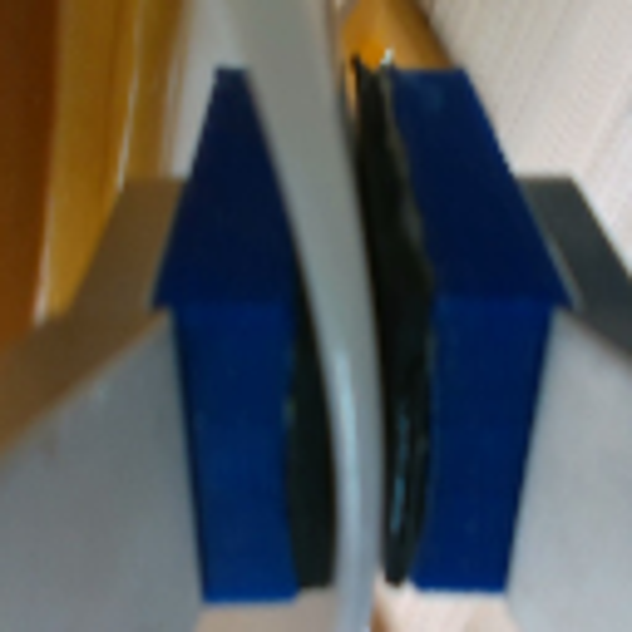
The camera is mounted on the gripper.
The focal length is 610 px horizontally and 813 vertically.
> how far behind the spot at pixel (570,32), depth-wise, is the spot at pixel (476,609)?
Roughly 5.7 in.
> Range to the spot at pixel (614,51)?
I'd say 12.1 in.
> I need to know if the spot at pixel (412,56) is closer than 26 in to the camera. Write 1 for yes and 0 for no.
1
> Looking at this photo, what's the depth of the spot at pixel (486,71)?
Around 12.9 in.
